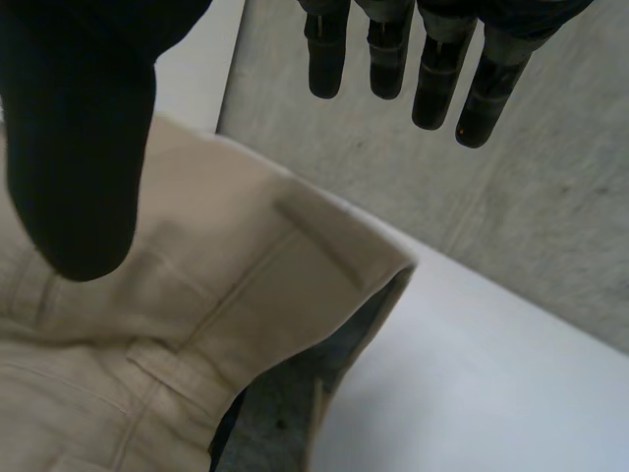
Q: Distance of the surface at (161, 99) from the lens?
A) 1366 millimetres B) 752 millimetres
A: B
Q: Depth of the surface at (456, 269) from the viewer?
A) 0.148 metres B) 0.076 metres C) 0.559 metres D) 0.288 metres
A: C
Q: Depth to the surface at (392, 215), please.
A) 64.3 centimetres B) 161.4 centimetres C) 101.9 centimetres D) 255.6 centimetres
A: A
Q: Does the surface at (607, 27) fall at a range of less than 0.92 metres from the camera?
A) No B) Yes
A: B
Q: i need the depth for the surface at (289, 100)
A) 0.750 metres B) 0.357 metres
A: A
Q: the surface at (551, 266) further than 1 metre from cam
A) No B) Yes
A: A
